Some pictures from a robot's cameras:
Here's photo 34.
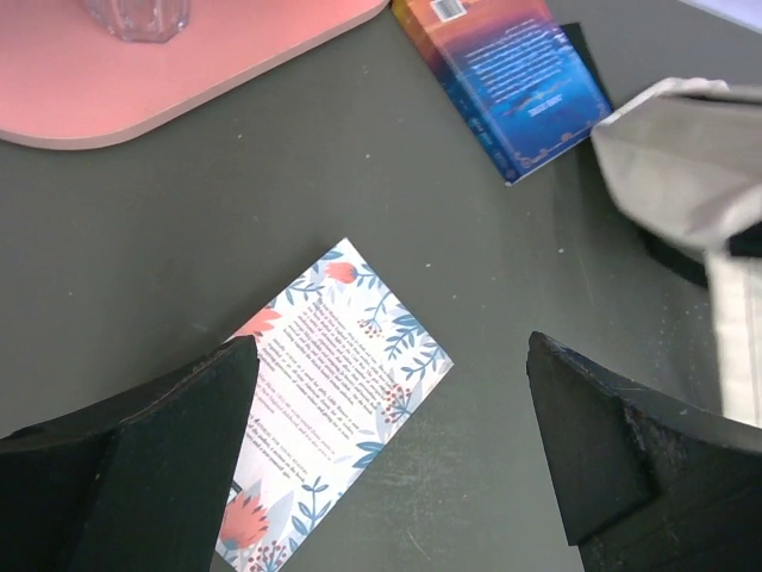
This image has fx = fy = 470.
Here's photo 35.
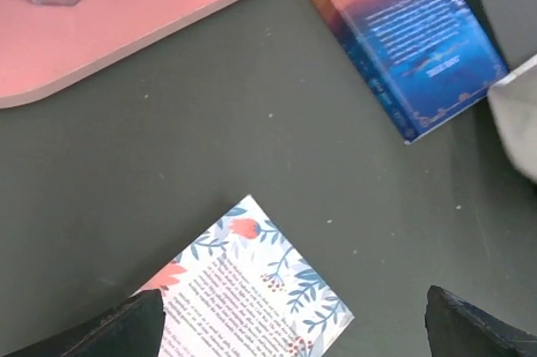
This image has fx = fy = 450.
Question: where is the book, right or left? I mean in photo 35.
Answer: Right

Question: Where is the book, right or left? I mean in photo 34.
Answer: Right

